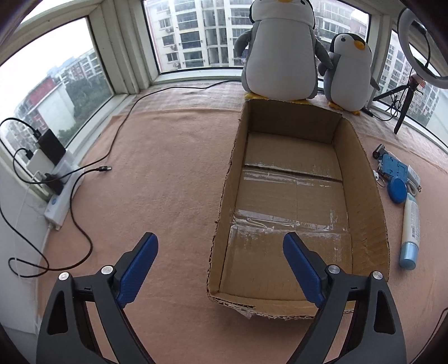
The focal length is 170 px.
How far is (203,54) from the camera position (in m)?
0.42

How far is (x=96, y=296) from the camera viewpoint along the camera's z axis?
4.7 centimetres

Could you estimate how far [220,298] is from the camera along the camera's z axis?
10.2 cm

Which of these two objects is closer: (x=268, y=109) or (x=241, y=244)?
(x=241, y=244)

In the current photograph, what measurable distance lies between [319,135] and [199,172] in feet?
0.68

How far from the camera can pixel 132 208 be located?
216 mm

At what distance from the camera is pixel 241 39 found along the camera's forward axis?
0.28 m

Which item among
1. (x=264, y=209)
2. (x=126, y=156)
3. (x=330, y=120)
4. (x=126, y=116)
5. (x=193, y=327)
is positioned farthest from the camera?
(x=126, y=116)

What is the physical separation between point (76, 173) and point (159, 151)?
0.17 m

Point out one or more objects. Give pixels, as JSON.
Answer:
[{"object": "cardboard box", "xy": [372, 196]}]

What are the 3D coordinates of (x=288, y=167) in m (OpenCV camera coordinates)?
(0.093, -0.027, 0.227)

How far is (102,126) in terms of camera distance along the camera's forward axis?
34.0 centimetres

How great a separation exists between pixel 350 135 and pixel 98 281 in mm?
307

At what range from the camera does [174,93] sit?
1.319ft

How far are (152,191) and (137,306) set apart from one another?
0.15 meters

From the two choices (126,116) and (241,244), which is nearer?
(241,244)

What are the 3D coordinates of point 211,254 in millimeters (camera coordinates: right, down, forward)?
(-7, 50, 120)

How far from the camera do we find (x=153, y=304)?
5.83 inches
